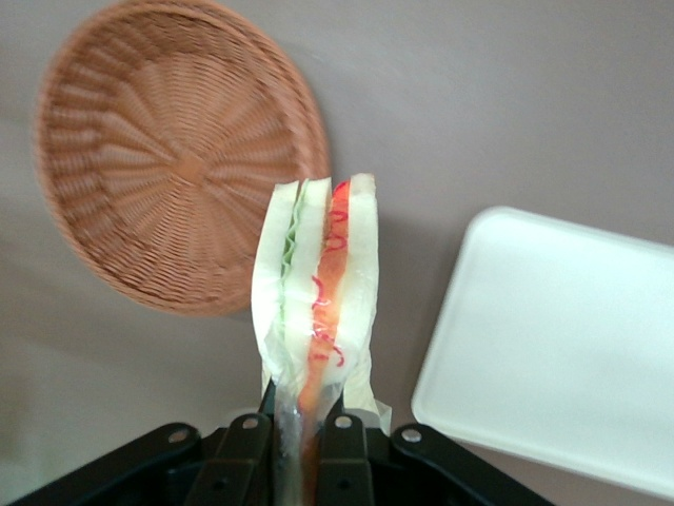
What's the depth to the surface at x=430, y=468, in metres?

Estimated at 0.097 m.

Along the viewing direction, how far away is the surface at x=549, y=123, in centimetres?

About 38.1 cm.

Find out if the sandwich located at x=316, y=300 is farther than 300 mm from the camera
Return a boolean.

false

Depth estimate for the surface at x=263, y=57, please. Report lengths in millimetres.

337 mm, roughly.

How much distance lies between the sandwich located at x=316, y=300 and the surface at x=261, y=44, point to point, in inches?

Around 11.2 in.

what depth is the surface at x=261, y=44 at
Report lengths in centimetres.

Looks like 33.9 cm.

